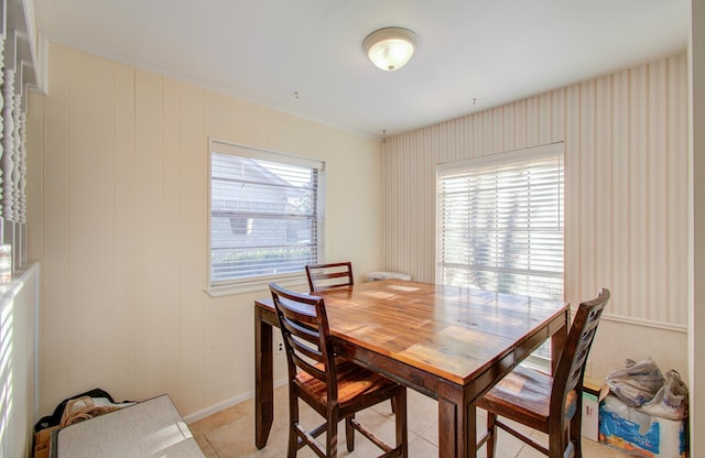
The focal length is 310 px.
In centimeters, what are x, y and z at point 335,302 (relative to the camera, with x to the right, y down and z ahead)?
(-11, 45, 192)

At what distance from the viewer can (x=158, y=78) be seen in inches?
83.4

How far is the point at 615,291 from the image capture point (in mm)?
2201

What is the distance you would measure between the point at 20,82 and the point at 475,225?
10.6ft

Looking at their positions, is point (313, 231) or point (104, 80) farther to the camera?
point (313, 231)

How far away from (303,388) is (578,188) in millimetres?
2417

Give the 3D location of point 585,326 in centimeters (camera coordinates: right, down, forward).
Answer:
(84, 35, 111)

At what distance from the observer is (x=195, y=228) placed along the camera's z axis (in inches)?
90.4

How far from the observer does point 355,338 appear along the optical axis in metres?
1.30

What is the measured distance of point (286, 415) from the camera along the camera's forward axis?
231cm

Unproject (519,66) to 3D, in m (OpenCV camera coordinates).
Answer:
(1.14, -1.11, 2.11)

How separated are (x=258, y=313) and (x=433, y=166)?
2.35 meters

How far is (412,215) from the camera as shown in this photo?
351cm

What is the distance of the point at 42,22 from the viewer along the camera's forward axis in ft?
5.36

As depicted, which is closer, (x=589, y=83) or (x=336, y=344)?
(x=336, y=344)

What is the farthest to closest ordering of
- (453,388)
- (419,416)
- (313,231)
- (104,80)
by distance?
(313,231), (419,416), (104,80), (453,388)

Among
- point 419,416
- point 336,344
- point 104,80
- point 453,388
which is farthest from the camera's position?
point 419,416

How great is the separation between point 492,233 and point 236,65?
2.54 meters

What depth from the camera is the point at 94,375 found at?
187 cm

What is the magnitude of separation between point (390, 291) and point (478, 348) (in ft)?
3.46

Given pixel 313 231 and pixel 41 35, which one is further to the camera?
pixel 313 231

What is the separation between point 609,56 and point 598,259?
4.50 ft

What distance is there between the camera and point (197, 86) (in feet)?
7.53
